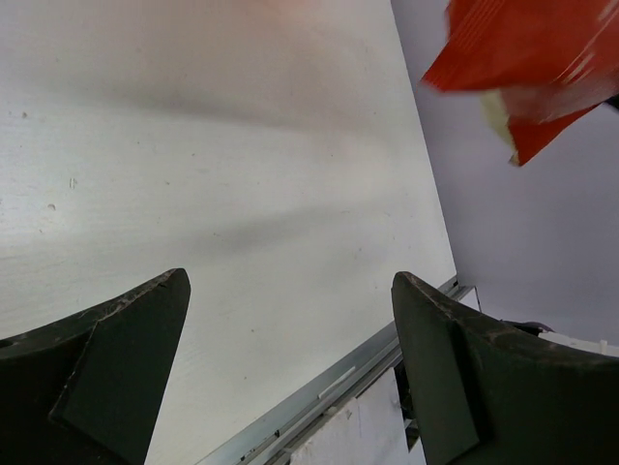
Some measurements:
**Question:** Which is the more distant of pixel 17,308 and pixel 330,123?
(A) pixel 17,308
(B) pixel 330,123
**Answer:** B

**Question:** Which is the more distant of pixel 208,411 and pixel 557,140?
(A) pixel 557,140
(B) pixel 208,411
**Answer:** A

**Question:** Which is the more distant of pixel 159,314 and pixel 413,92?
(A) pixel 413,92
(B) pixel 159,314
**Answer:** A

**Question:** Give me the range from the camera to pixel 300,132.
(A) 26.8 inches
(B) 16.8 inches
**Answer:** B

**Question:** I need the actual distance from pixel 208,411 to pixel 159,314, not the on-screen one.
(A) 14.5 inches
(B) 7.4 inches
**Answer:** B

**Question:** Say how far pixel 413,92 is from pixel 330,123.
(A) 32.9 inches
(B) 47.4 inches
(C) 22.9 inches
(D) 15.9 inches
**Answer:** D

